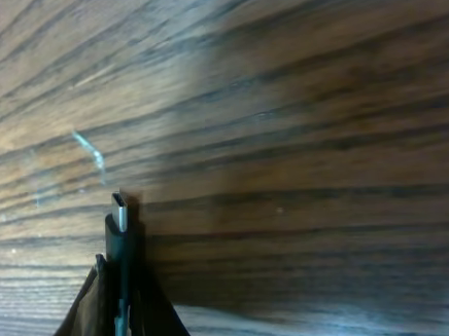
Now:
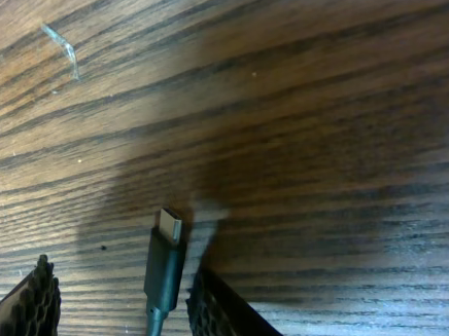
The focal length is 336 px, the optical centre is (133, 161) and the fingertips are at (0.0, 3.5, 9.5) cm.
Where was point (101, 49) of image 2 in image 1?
[129, 162]
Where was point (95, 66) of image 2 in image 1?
[122, 175]
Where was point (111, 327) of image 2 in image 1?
out of view
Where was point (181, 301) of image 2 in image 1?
out of view
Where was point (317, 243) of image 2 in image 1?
out of view
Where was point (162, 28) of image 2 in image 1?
[189, 154]
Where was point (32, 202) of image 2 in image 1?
[54, 280]
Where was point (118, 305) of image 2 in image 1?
out of view
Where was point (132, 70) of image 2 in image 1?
[157, 185]
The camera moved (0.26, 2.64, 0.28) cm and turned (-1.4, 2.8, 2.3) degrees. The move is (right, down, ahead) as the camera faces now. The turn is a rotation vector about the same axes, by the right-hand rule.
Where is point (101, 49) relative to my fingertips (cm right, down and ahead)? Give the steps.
Match in image 1: (129, 162)
Lens distortion: small
Corrected for the turn = (129, 162) rotated by (1.4, -2.8, -2.3) degrees = (112, 154)
Disparity in y = 154 − 49 = 105 px
Pixels from centre = 154 − 161 = -7 px
Depth = (focal length × move down − pixels from centre × move ahead) ÷ disparity = (336 × 2.64 − (-7) × 0.28) ÷ 105 = (887.04 − (-1.96)) ÷ 105 = 889 ÷ 105 = 8.5 cm
Right of the camera = (x − centre x) × depth ÷ focal length = (101 − 133) × 8.5 ÷ 336 = -0.8 cm
Down from the camera = (y − centre y) × depth ÷ focal length = (49 − 161) × 8.5 ÷ 336 = -2.8 cm
Offset = (right, down, depth) − fingertips = (-0.8, -2.8, 8.5) − (0.0, 3.5, 9.5) = (-0.8, -6.3, -1.0) cm
Between the fingers? no
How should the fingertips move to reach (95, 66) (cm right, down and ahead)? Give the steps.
Match in image 1: (122, 175)
Lens distortion: small
Corrected for the turn = (122, 175) rotated by (1.4, -2.8, -2.3) degrees = (106, 168)
Disparity in y = 168 − 66 = 102 px
Pixels from centre = 168 − 161 = 7 px
Depth = (focal length × move down − pixels from centre × move ahead) ÷ disparity = (336 × 2.64 − 7 × 0.28) ÷ 102 = (887.04 − 1.96) ÷ 102 = 885.08 ÷ 102 = 8.7 cm
Right of the camera = (x − centre x) × depth ÷ focal length = (95 − 133) × 8.7 ÷ 336 = -1.0 cm
Down from the camera = (y − centre y) × depth ÷ focal length = (66 − 161) × 8.7 ÷ 336 = -2.5 cm
Offset = (right, down, depth) − fingertips = (-1.0, -2.5, 8.7) − (0.0, 3.5, 9.5) = (-1.0, -6.0, -0.8) cm
Between the fingers? no
